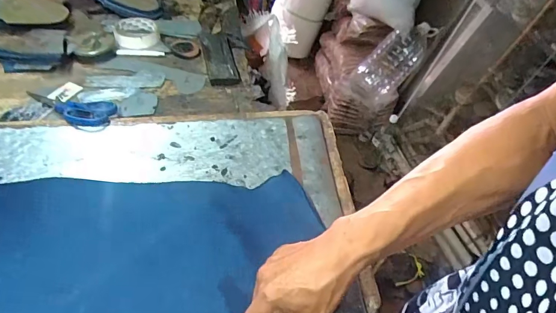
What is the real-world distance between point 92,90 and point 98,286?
373 millimetres

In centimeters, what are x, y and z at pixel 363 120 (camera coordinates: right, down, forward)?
(39.6, -16.5, 180.1)

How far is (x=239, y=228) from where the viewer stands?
47.2 centimetres

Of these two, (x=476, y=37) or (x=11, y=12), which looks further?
(x=476, y=37)

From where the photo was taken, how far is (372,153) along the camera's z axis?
74.39 inches

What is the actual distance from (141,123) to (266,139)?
18.7 centimetres

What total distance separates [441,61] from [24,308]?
1706mm

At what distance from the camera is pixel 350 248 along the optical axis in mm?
347

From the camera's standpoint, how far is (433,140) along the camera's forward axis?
178.4cm

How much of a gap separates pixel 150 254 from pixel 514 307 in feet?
1.17

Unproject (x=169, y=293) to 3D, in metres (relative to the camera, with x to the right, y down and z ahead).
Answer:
(-0.117, 0.149, 0.423)

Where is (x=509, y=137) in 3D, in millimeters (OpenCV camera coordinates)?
(206, -17, 347)

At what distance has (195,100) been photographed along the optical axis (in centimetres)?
66.1

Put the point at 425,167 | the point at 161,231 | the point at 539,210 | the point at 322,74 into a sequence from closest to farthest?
the point at 539,210
the point at 425,167
the point at 161,231
the point at 322,74

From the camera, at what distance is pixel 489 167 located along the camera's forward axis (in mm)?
347

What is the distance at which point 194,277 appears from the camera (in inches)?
17.24

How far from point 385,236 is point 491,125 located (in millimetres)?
146

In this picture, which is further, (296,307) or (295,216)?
(295,216)

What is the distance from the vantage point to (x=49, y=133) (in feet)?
1.80

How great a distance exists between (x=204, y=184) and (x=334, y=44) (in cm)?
171.5

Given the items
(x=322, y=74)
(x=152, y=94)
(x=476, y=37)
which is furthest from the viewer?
(x=322, y=74)

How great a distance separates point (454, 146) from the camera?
0.38 metres

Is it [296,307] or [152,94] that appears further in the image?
[152,94]
